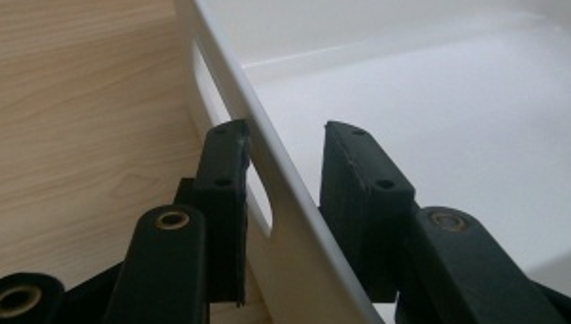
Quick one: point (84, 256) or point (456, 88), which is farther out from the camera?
point (456, 88)
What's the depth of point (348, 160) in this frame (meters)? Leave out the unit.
0.087
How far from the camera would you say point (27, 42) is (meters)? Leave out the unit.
0.222
